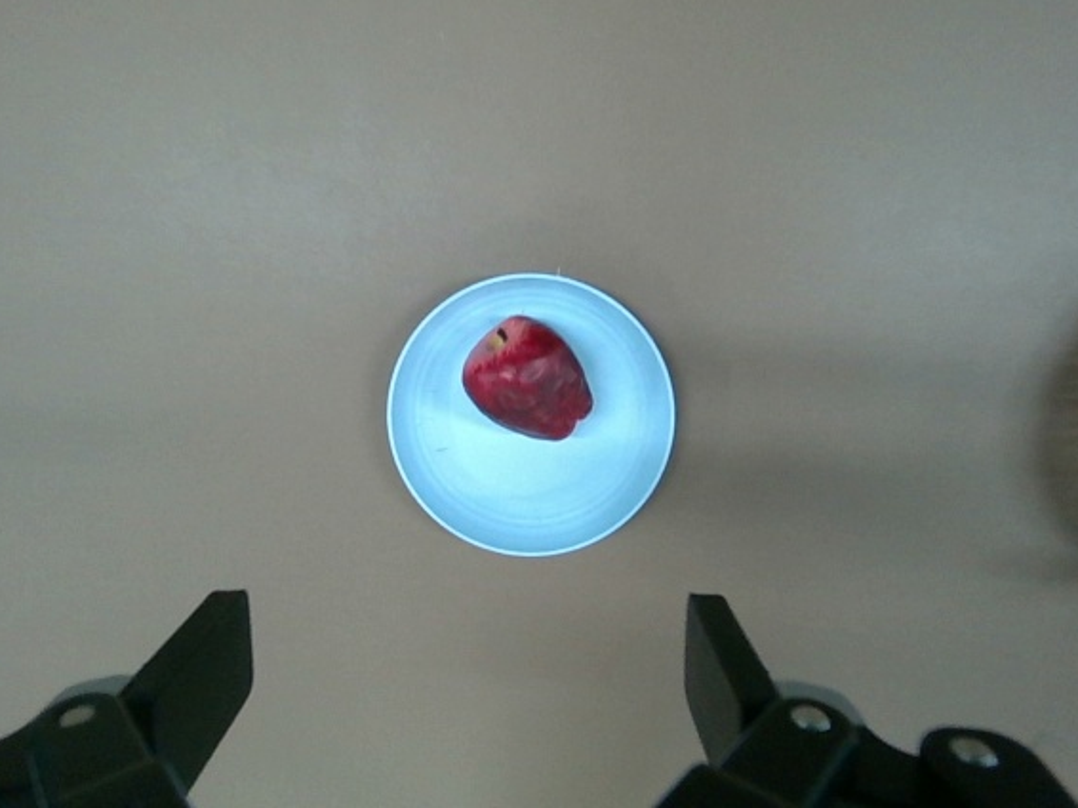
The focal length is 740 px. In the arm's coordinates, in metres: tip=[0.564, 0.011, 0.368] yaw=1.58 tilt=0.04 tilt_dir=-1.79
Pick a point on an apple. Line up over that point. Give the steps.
Apple: pixel (522, 378)
Spot straight below the gripper: (518, 417)
Gap right in the picture: about 0.004 m
Gap up in the picture: about 0.026 m
Picture right, in the arm's axes = (cos(yaw), sin(yaw)) = (cos(1.58), sin(1.58)) = (-0.009, 1.000)
Picture up, in the arm's axes = (-sin(yaw), cos(yaw)) = (-1.000, -0.009)
Move = gap right * picture right + gap up * picture up = 0.004 * (-0.009, 1.000) + 0.026 * (-1.000, -0.009) = (-0.026, 0.004) m
Goal = tip + move = (0.564, 0.011) + (-0.026, 0.004) = (0.538, 0.015) m
Length of the move = sqrt((-0.026)^2 + 0.004^2) = 0.026 m
Lined up to begin with (within 0.02 m)? 0.026 >= 0.02, so no
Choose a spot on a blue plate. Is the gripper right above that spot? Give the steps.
Blue plate: pixel (519, 494)
Spot straight below the gripper: (518, 417)
Gap right in the picture: about -0.003 m
Gap up in the picture: about -0.068 m
Picture right, in the arm's axes = (cos(yaw), sin(yaw)) = (cos(1.58), sin(1.58)) = (-0.009, 1.000)
Picture up, in the arm's axes = (-sin(yaw), cos(yaw)) = (-1.000, -0.009)
Move = gap right * picture right + gap up * picture up = -0.003 * (-0.009, 1.000) + (-0.068) * (-1.000, -0.009) = (0.068, -0.002) m
Goal = tip + move = (0.564, 0.011) + (0.068, -0.002) = (0.632, 0.009) m
Length of the move = sqrt(0.068^2 + (-0.002)^2) = 0.068 m
Lined up (within 0.02 m)? 0.068 >= 0.02, so no
